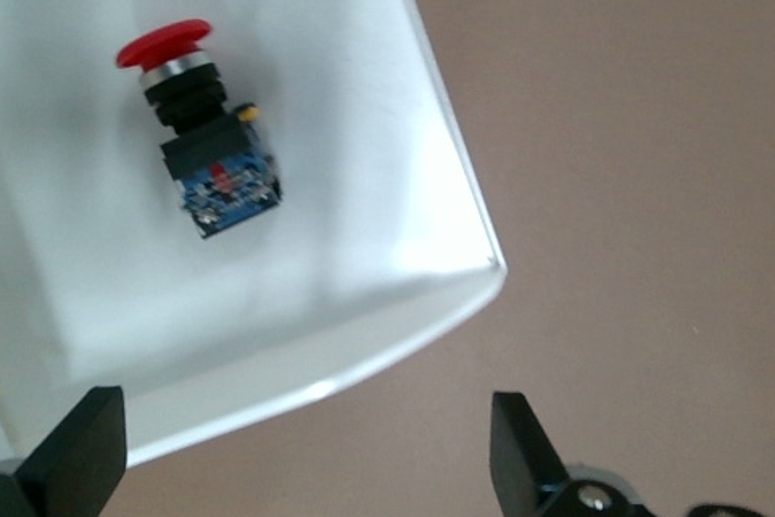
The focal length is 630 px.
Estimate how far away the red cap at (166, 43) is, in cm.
25.5
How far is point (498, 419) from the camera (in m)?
0.14
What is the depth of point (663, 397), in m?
0.42
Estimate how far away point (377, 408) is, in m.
0.42
